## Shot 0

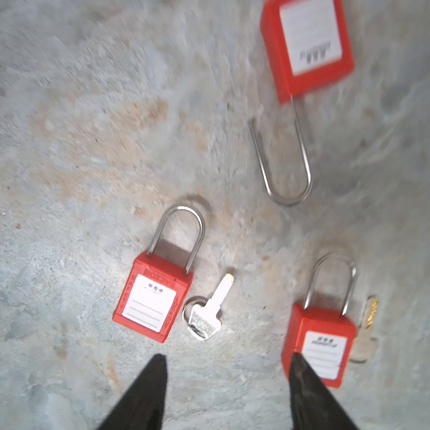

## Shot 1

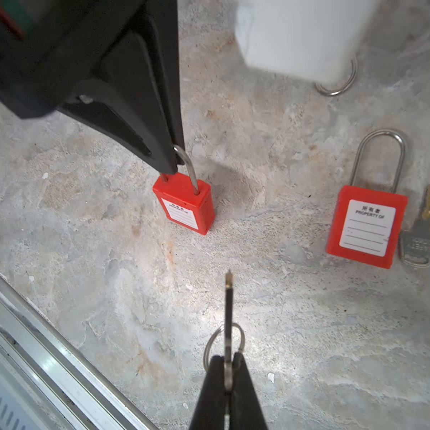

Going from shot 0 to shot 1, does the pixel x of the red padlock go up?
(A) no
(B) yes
(B)
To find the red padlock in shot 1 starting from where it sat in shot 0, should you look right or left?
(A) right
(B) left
(A)
